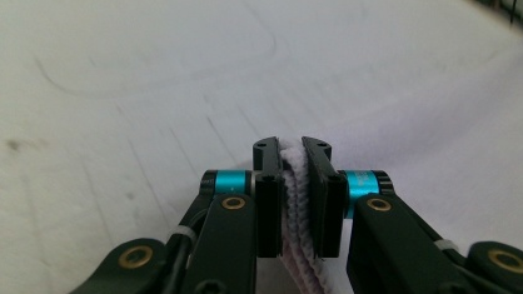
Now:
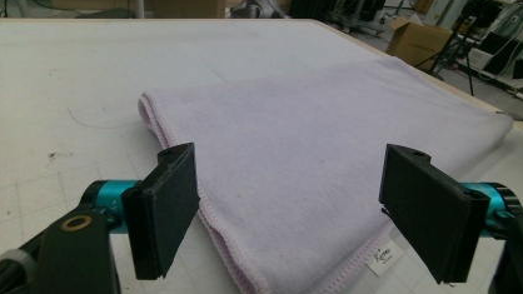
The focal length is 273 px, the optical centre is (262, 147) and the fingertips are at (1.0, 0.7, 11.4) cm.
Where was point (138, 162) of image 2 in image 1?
[146, 157]
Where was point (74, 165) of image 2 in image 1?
[49, 163]
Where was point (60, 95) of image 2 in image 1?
[25, 34]
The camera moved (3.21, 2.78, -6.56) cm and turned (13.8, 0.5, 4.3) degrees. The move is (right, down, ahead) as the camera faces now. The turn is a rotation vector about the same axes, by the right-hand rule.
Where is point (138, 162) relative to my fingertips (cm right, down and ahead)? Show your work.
Match in image 1: (146, 157)
Lens distortion: small
Corrected for the turn = (146, 157) rotated by (-13.8, -0.5, -4.3) degrees = (142, 234)
Shift in y = 234 - 162 = 72 px
Pixels from centre = 234 - 147 = 87 px
Depth = (focal length × move down - pixels from centre × move ahead) / shift = (273 × 2.78 - 87 × (-6.56)) / 72 = (758.94 - (-570.72)) / 72 = 1329.66 / 72 = 18.5 cm
Right of the camera = (x - centre x) × depth / focal length = (138 - 262) × 18.5 / 273 = -8.4 cm
Down from the camera = (y - centre y) × depth / focal length = (162 - 147) × 18.5 / 273 = 1.0 cm
From the fingertips = (right, down, depth) - fingertips = (-8.4, 1.0, 18.5) - (1.0, 0.7, 11.4) = (-9.4, 0.3, 7.1) cm
If I closed now, would that point be between the fingertips? no
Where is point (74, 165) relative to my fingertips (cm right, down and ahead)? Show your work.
Match in image 1: (49, 163)
Lens distortion: small
Corrected for the turn = (49, 163) rotated by (-13.8, -0.5, -4.3) degrees = (38, 249)
Shift in y = 249 - 165 = 84 px
Pixels from centre = 249 - 147 = 102 px
Depth = (focal length × move down - pixels from centre × move ahead) / shift = (273 × 2.78 - 102 × (-6.56)) / 84 = (758.94 - (-669.12)) / 84 = 1428.06 / 84 = 17.0 cm
Right of the camera ≈ -11.9 cm
Down from the camera ≈ 1.1 cm
From the fingertips = (right, down, depth) - fingertips = (-11.9, 1.1, 17.0) - (1.0, 0.7, 11.4) = (-12.9, 0.4, 5.6) cm
If I closed now, would that point be between the fingertips? no
